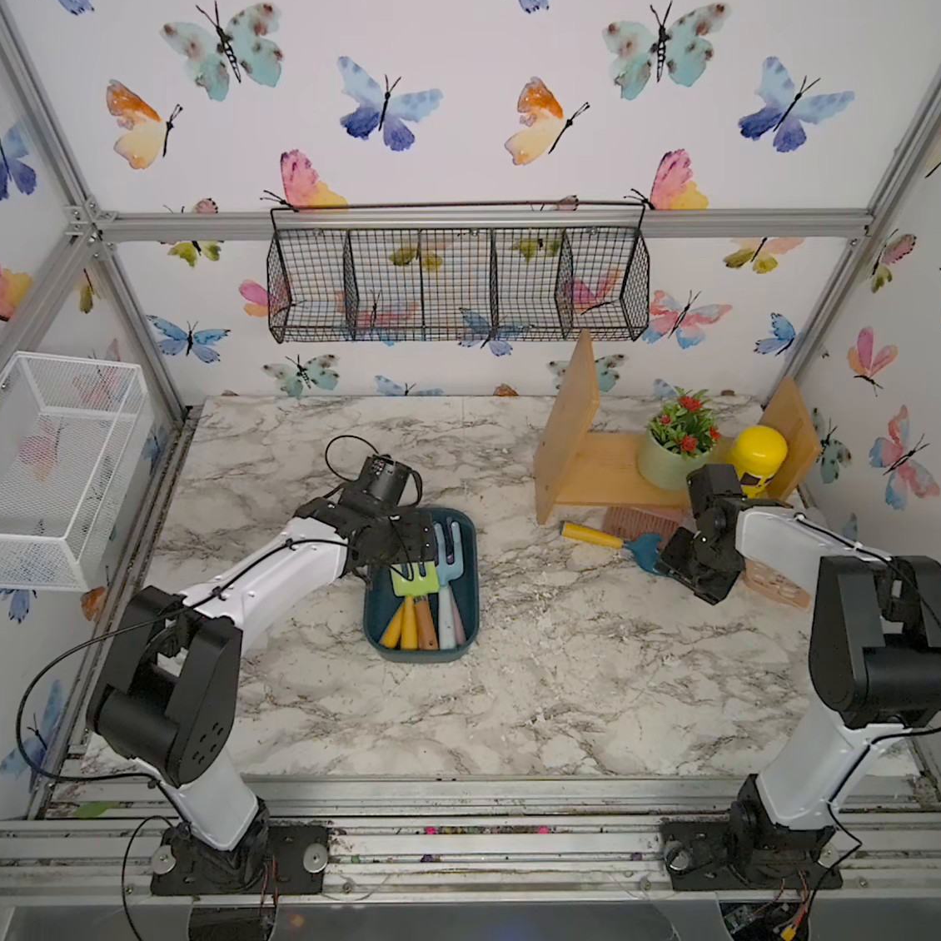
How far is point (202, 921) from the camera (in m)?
0.729
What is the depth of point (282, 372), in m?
1.217
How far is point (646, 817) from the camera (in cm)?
79.0
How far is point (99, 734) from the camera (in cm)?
48.2
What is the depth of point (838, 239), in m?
0.992
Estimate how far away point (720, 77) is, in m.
0.826
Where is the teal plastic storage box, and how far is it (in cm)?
(380, 600), 95.8 cm
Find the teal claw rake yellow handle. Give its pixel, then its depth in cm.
(409, 610), 92.1 cm
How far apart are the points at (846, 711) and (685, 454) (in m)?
0.473
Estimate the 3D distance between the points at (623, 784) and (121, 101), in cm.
112.6
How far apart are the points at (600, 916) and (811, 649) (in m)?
0.417
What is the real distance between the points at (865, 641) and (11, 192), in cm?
107.7
